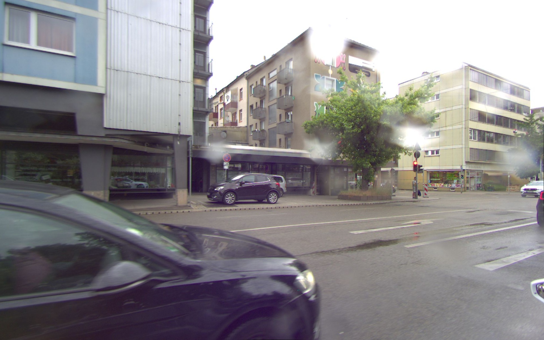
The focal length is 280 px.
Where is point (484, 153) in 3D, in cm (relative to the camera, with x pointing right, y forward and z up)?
(3516, 4649, 294)

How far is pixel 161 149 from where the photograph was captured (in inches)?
617

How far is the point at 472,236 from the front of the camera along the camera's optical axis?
6742 mm

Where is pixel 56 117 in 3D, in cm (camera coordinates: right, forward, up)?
(-1115, 1428, 269)

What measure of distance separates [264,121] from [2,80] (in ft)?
88.9

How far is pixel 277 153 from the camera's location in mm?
25607

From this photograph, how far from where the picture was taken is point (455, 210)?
1164 centimetres

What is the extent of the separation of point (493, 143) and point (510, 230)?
168 ft

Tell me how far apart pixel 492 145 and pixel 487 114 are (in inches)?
205

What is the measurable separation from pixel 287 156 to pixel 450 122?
3466 cm

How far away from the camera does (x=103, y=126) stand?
11.7 m

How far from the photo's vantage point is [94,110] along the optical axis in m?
11.5

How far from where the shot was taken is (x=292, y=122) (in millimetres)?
30141

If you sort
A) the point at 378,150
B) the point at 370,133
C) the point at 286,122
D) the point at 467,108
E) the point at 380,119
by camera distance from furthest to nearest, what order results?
the point at 467,108, the point at 286,122, the point at 378,150, the point at 370,133, the point at 380,119

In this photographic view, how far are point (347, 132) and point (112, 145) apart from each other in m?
13.6

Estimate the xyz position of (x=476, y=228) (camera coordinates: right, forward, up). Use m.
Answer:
(5.63, 7.76, -1.50)

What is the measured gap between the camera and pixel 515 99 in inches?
2052

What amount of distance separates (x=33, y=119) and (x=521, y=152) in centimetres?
6170

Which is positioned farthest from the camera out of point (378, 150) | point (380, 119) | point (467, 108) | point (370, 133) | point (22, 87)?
point (467, 108)

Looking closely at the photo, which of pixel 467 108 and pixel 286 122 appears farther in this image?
pixel 467 108

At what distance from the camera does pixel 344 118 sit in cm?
1847

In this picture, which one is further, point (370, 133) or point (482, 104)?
point (482, 104)

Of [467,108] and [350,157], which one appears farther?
[467,108]
